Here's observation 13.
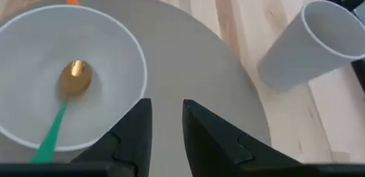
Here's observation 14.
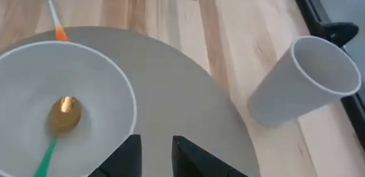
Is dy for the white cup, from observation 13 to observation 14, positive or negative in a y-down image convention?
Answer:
Positive
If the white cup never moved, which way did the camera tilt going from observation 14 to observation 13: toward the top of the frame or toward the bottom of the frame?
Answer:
Toward the bottom of the frame
